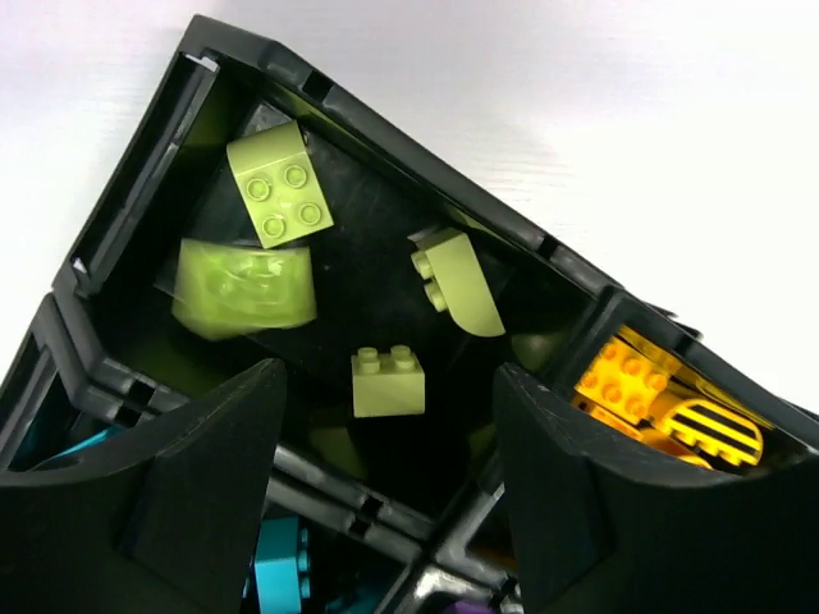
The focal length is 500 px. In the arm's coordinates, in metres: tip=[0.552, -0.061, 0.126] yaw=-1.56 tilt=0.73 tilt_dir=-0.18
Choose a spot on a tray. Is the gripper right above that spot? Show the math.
Tray: at (384, 138)
Going straight down, the gripper lands at: (359, 316)
Gap right in the picture ~ 0.002 m
Gap up in the picture ~ 0.070 m
Picture right, in the arm's axes = (cos(yaw), sin(yaw)) = (cos(-1.56), sin(-1.56)) = (0.011, -1.000)
Picture up, in the arm's axes = (-sin(yaw), cos(yaw)) = (1.000, 0.011)
Move = gap right * picture right + gap up * picture up = 0.002 * (0.011, -1.000) + 0.070 * (1.000, 0.011) = (0.070, -0.001) m
New position = tip + move = (0.552, -0.061) + (0.070, -0.001) = (0.622, -0.062) m
Distance to move = sqrt(0.070**2 + (-0.001)**2) = 0.070 m
Lined up (within 0.02 m)? 0.070 >= 0.02, so no
